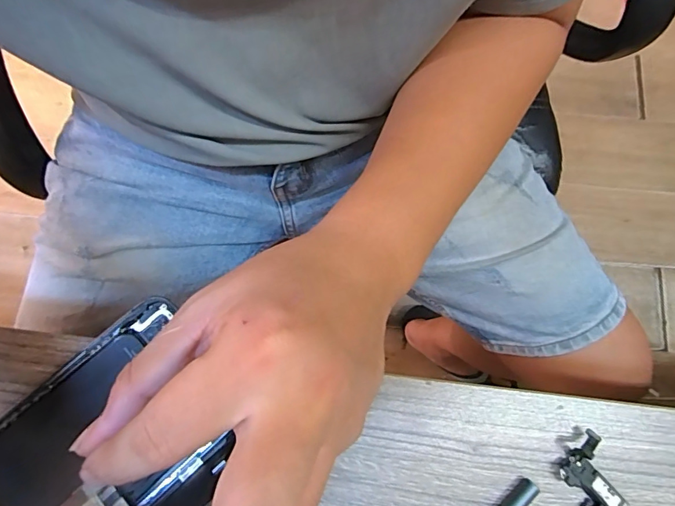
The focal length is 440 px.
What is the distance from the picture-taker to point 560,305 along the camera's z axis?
41.4 cm

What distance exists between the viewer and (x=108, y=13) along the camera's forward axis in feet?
0.851

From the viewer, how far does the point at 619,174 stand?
998mm

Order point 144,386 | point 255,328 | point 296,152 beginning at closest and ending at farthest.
point 255,328 < point 144,386 < point 296,152

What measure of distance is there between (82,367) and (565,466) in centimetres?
23.8

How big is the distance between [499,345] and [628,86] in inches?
38.65

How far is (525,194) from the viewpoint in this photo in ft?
1.375

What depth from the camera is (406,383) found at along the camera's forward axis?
0.730 ft

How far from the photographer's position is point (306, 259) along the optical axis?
0.188 metres

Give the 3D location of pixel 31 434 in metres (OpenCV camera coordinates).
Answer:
(-0.144, 0.085, 0.207)

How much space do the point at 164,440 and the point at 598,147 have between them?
3.832 feet

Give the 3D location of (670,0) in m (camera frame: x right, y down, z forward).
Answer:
(0.320, -0.243, 0.423)

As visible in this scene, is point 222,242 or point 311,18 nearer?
point 311,18

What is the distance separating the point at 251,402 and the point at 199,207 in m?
0.305

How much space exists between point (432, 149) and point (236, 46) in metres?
0.147

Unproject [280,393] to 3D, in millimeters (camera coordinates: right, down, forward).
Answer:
(-19, 46, 144)

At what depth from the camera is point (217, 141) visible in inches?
13.32

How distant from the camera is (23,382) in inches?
8.72

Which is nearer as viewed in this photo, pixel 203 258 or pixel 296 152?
pixel 296 152

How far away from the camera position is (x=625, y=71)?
1102mm

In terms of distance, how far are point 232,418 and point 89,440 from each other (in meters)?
0.069

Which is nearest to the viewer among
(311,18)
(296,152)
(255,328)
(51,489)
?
(255,328)

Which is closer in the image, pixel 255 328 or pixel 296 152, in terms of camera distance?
pixel 255 328
